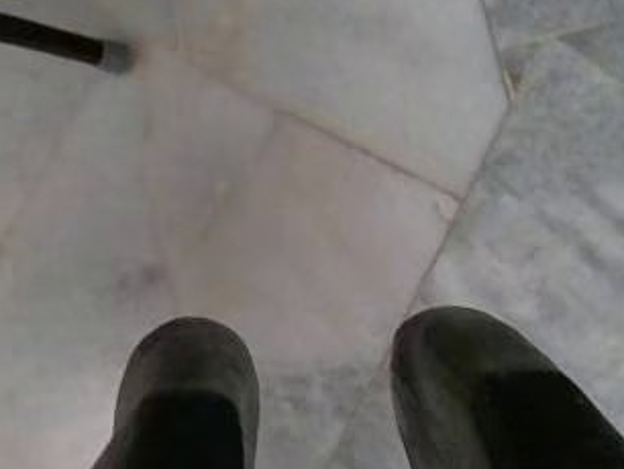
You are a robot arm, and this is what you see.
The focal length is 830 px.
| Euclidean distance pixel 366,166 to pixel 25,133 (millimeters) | 277 |
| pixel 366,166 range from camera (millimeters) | 679 |
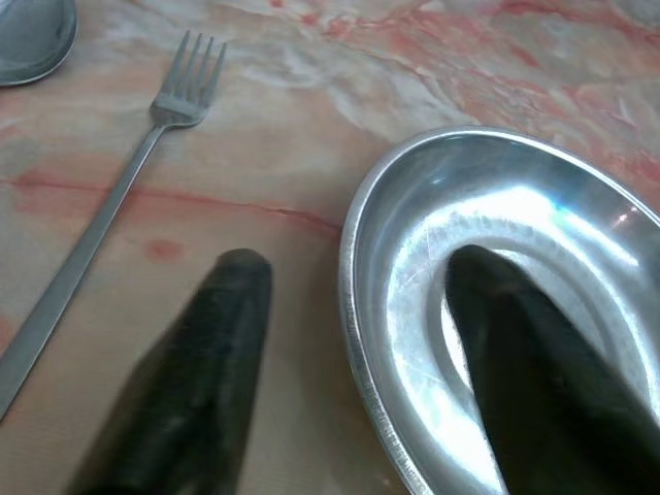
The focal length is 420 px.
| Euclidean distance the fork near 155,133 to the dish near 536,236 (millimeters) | 196 |
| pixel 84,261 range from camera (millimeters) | 149 |
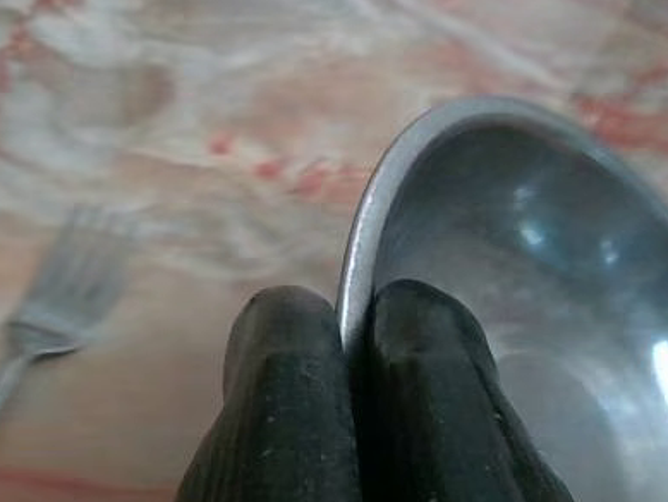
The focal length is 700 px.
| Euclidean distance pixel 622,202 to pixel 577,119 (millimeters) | 271 |
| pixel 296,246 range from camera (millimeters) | 259 |
